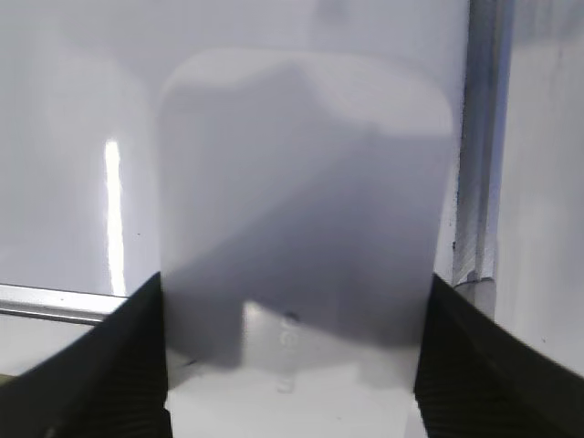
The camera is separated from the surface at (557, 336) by 0.223 m.
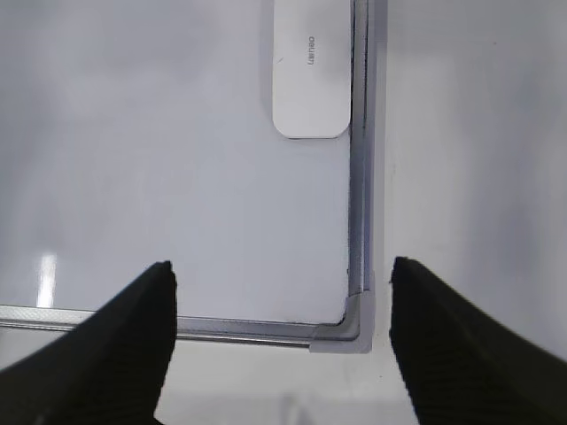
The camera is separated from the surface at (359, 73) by 0.366 m.
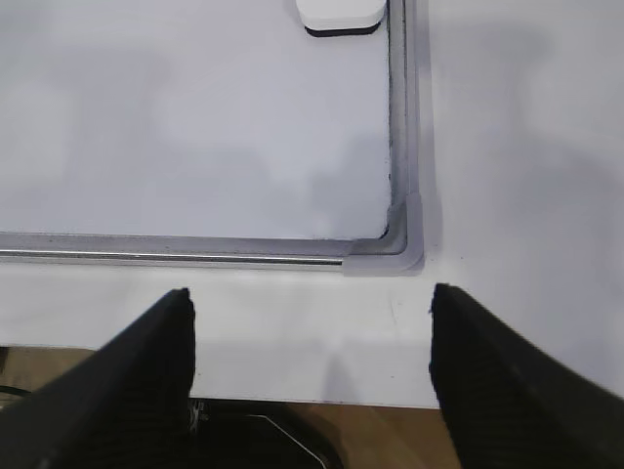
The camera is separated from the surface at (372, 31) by 0.333 m.
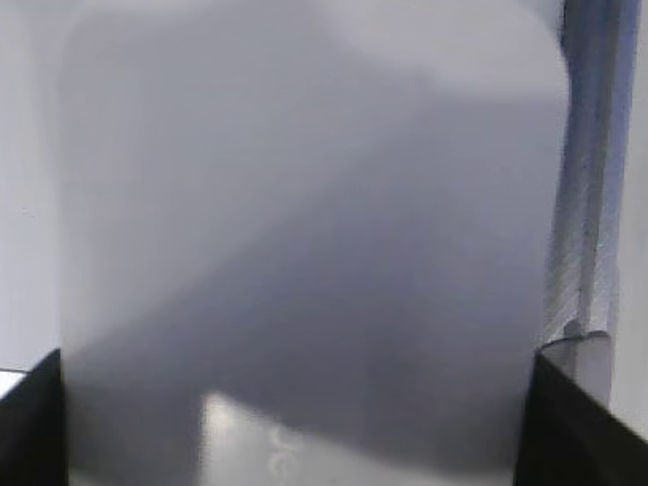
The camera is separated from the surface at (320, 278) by 0.098 m.
